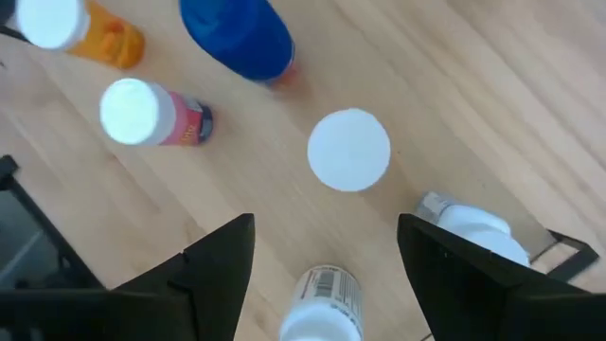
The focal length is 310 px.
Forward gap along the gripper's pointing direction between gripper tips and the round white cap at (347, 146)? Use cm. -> Around 6.9 cm
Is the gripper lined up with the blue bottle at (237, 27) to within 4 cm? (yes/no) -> No
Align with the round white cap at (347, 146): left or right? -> Right
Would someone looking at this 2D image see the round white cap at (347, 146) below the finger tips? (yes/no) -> No
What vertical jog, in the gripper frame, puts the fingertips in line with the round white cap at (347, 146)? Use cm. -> Up: 0.9 cm
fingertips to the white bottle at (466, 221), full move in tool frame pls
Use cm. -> Right: 7.7 cm, then down: 2.5 cm, then forward: 4.6 cm
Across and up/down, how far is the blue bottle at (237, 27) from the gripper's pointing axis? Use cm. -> Left: 4.1 cm, then up: 6.9 cm
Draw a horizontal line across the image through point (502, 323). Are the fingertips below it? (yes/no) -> No
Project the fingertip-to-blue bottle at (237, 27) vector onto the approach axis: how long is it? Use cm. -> Around 6.8 cm
